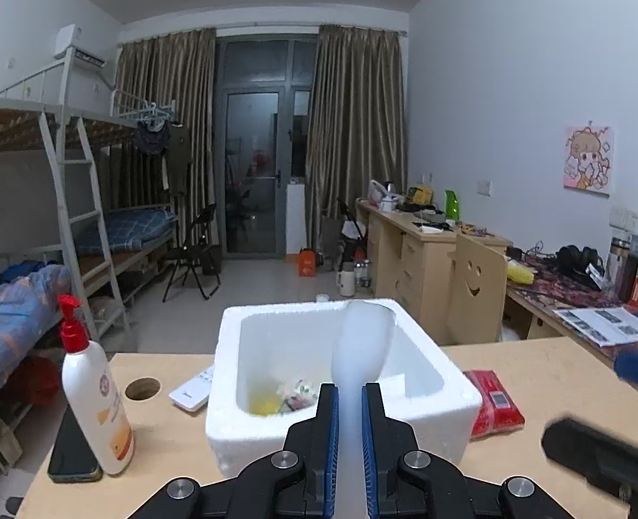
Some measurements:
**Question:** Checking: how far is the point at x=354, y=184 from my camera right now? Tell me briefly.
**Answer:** From the viewpoint of this photo, the point at x=354, y=184 is 3.620 m away.

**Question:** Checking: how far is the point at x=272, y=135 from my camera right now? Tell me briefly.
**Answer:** From the viewpoint of this photo, the point at x=272, y=135 is 3.615 m away.

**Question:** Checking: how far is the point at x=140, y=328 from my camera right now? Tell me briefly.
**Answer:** From the viewpoint of this photo, the point at x=140, y=328 is 2.182 m away.

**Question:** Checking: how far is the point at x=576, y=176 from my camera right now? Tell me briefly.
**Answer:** From the viewpoint of this photo, the point at x=576, y=176 is 1.172 m away.

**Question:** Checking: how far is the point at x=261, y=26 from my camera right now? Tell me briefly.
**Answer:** From the viewpoint of this photo, the point at x=261, y=26 is 3.150 m away.

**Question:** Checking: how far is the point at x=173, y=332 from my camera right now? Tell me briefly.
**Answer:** From the viewpoint of this photo, the point at x=173, y=332 is 2.140 m away.

